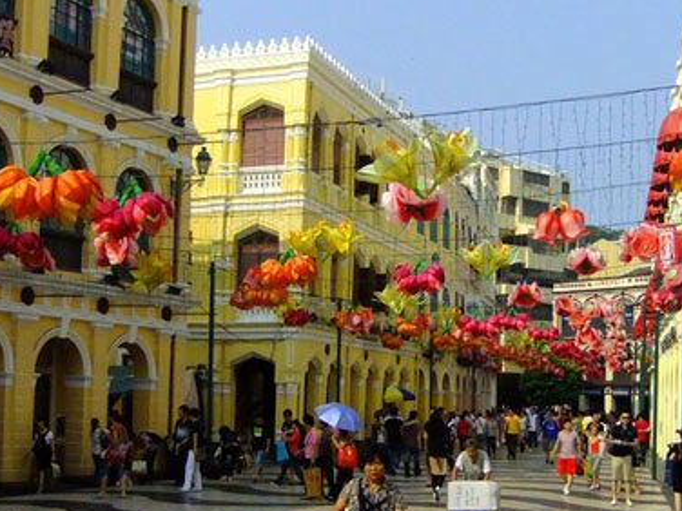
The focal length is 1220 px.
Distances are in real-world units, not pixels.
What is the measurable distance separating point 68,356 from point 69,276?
2.11m

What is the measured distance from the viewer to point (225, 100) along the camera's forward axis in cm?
4085

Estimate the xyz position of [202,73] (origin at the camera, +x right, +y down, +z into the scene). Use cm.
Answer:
(-454, -601, 4104)

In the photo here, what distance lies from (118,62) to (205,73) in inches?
475

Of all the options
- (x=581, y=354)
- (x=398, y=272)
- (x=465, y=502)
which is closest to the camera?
(x=465, y=502)

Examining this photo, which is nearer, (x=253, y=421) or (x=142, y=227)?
(x=142, y=227)

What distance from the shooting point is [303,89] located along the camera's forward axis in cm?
3942

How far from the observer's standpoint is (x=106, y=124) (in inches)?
1128

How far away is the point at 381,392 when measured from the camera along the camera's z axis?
49443mm

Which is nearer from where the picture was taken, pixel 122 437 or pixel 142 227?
pixel 142 227

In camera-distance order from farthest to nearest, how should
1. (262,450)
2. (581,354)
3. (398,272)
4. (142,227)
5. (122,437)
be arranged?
1. (581,354)
2. (262,450)
3. (398,272)
4. (122,437)
5. (142,227)

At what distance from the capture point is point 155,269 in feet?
82.1

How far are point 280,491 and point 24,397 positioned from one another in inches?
224

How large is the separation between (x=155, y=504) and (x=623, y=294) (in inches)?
1894

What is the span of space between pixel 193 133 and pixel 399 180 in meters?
16.0

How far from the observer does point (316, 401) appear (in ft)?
139

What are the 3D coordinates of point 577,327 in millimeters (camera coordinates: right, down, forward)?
(10871, 3292, 55318)

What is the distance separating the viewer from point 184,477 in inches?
1021

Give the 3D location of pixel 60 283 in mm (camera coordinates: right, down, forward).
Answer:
(-6010, 616, 27003)

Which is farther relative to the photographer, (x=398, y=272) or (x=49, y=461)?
(x=398, y=272)

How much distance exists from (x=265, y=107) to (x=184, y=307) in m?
10.6

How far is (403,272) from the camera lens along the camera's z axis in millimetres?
30438

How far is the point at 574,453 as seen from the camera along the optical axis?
24956 millimetres
